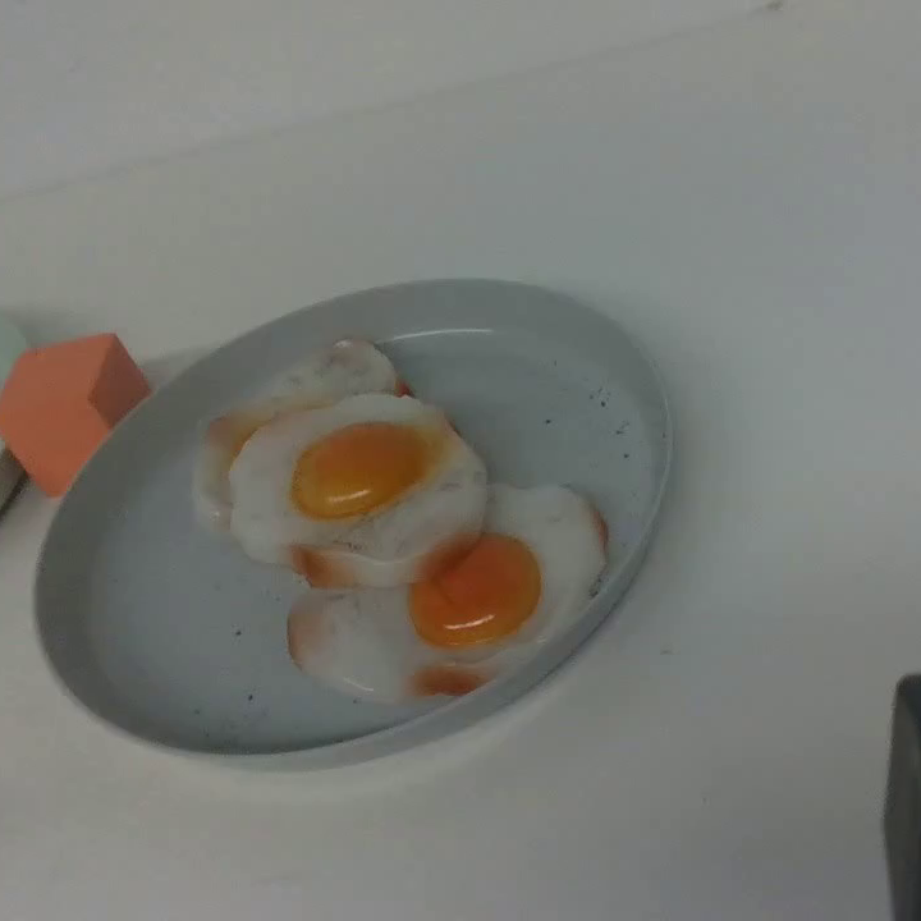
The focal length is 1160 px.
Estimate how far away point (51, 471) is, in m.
0.383
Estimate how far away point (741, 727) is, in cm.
27.6
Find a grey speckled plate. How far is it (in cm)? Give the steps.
Pixel: (160, 605)
Opposite edges: (41, 636), (669, 420)
Span in pixels = √((669 - 41)² + (636 - 420)²) = 664 px
Actual span ≈ 18.5 cm
Distance from the camera = focal length × actual span / span in pixels = 1160 × 18.5 / 664 = 32.3 cm
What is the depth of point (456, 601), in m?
0.304
